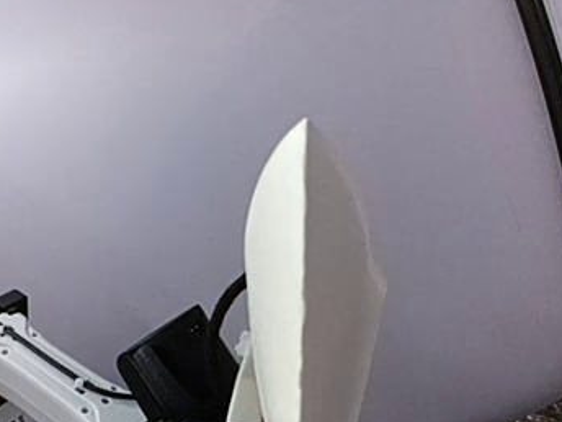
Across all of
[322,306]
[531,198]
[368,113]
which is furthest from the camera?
[531,198]

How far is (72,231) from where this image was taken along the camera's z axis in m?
0.668

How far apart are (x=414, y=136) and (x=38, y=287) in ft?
1.726

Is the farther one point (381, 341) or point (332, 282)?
point (381, 341)

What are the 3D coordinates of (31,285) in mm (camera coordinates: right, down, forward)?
(-318, 89, 662)

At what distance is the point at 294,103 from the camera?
0.701 m

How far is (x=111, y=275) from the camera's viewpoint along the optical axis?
67.9 centimetres

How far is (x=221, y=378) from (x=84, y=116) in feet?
1.468

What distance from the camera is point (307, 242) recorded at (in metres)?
0.088

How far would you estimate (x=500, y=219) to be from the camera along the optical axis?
75.9cm

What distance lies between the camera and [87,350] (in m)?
0.679

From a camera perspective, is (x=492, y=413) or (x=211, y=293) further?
(x=492, y=413)

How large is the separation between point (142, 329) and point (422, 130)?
1.475 ft

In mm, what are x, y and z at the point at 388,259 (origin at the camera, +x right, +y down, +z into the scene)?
(142, 63, 734)

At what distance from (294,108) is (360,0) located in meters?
0.173

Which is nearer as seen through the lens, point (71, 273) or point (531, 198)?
point (71, 273)

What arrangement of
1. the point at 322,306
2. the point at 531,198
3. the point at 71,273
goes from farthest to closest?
1. the point at 531,198
2. the point at 71,273
3. the point at 322,306

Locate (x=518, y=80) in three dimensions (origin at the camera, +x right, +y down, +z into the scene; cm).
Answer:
(34.1, -19.4, 75.0)

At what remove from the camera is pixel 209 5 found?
67.5 centimetres

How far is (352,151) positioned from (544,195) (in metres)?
0.307

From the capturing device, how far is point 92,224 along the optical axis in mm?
671

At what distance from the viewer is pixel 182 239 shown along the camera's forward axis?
0.690m

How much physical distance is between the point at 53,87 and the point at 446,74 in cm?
51.4
